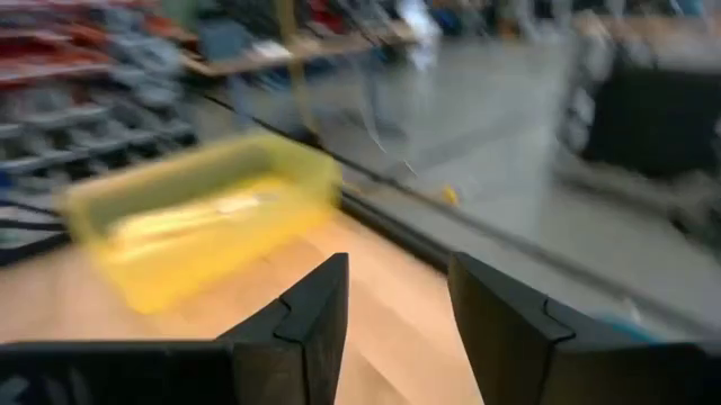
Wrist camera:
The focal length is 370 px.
[request] Could you estimate how much farther point <96, 129> is from the camera than point <277, 280>?
[reply] Around 134 centimeters deeper.
[request] Range to point <596, 91>?
[reply] Maybe 190 centimeters.
[request] Point <138, 317> is less than 70 centimeters from camera, true? Write 1 for yes and 0 for no.
[reply] 1
[request] Compute the depth of point <602, 307> in camera coordinates.
[reply] Approximately 138 centimeters.
[request] Tell me the distance from the camera to point <92, 74>.
[reply] 163 centimeters or so.
[request] How far away does point <288, 95> sit from the point where this was shot?
[reply] It's roughly 335 centimeters from the lens.
